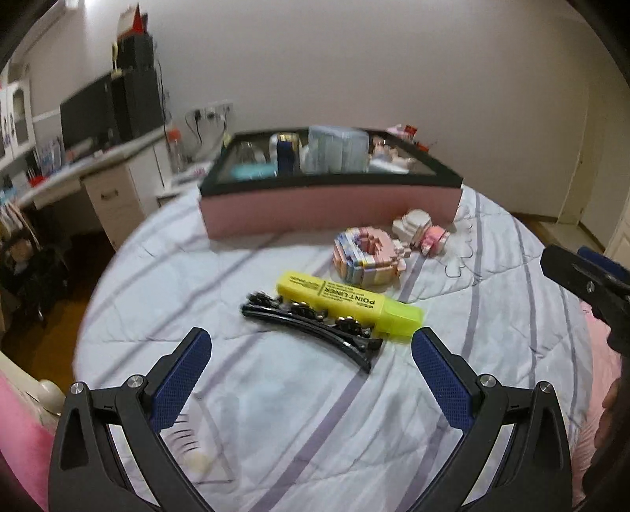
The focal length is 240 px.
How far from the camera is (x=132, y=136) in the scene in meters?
0.800

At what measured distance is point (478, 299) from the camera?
165mm

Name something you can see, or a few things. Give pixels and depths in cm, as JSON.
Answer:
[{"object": "box", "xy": [330, 209], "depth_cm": 22.7}, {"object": "hair clip", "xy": [311, 329], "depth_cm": 14.4}, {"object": "highlighter", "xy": [346, 301], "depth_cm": 15.4}]

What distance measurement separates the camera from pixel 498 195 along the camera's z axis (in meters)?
1.577

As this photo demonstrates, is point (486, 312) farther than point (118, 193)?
No

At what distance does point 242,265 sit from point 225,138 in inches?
45.80

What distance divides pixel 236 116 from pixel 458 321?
1.378m

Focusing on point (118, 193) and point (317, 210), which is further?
point (118, 193)

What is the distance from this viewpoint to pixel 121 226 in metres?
0.882

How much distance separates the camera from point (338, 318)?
0.150m

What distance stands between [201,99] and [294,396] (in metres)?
1.437

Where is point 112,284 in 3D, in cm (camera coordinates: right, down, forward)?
(-18.9, 2.4, 17.5)

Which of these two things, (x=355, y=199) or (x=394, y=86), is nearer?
(x=355, y=199)

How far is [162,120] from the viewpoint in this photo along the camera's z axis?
0.988m

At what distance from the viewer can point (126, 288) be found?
0.171 m

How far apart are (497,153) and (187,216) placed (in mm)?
2078

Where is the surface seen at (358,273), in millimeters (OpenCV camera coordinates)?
(36, 10, 175)

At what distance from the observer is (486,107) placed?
110.2 centimetres
